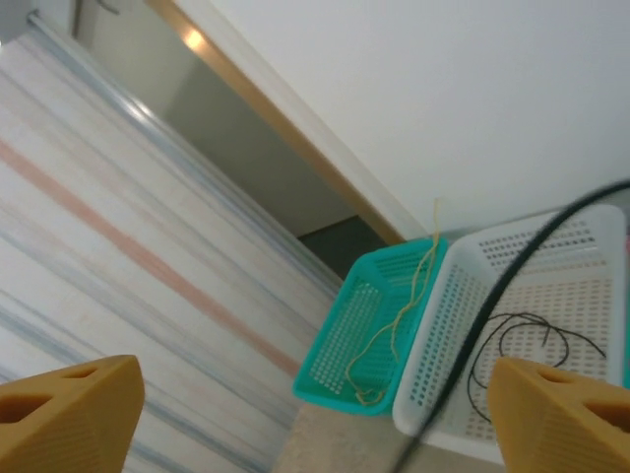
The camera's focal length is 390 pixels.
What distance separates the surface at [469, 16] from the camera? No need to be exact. 50cm
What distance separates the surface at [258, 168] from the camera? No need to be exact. 315cm
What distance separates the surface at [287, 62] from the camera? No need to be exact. 70cm
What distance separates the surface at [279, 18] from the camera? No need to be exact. 64cm
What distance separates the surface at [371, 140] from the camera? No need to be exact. 74cm
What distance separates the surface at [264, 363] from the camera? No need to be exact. 92cm
